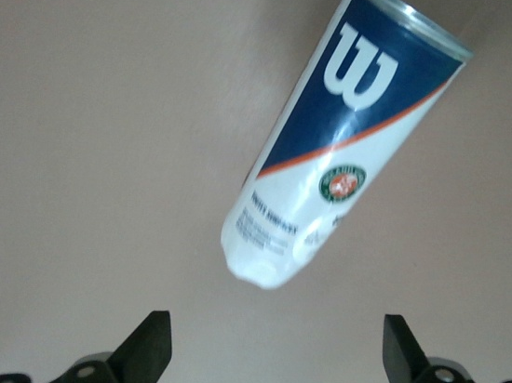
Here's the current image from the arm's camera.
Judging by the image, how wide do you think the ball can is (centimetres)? ~6.9 cm
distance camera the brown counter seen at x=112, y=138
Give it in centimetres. ~29.5 cm
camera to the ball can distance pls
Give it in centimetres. ~20.0 cm
